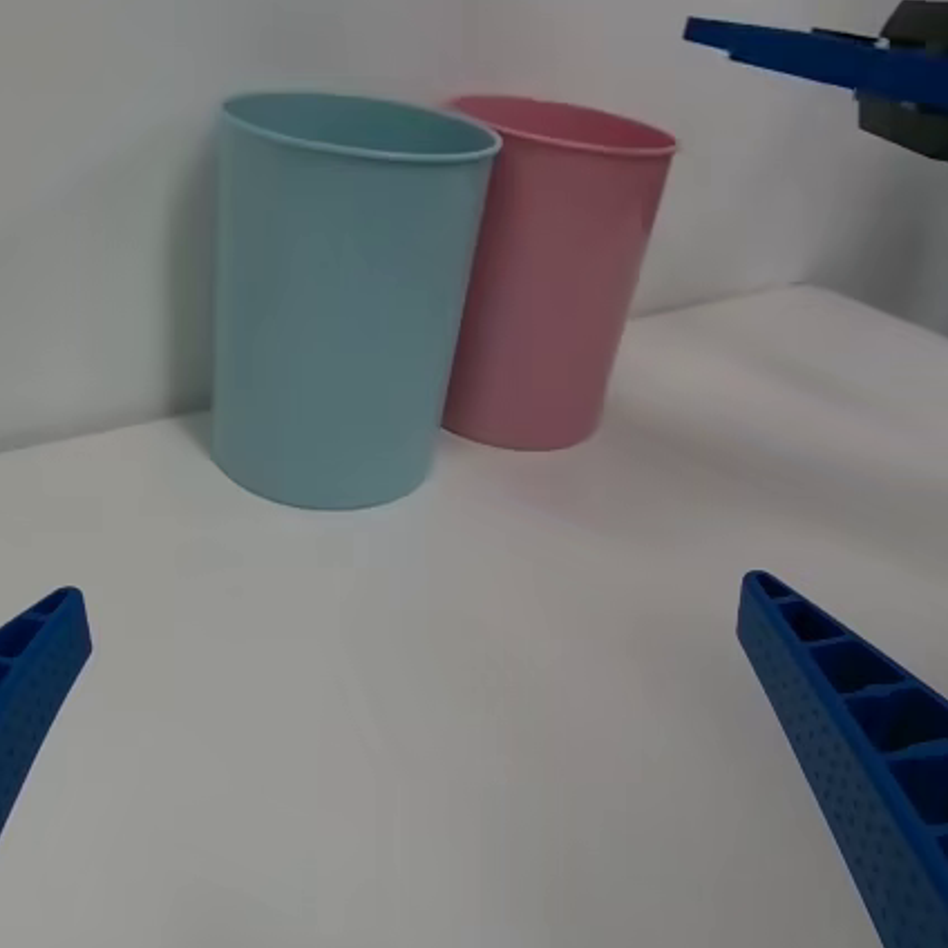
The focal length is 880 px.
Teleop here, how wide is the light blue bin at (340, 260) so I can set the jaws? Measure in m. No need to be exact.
approximately 0.14 m

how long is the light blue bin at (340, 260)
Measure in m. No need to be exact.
approximately 0.26 m

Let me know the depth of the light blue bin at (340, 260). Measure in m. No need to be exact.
approximately 0.45 m

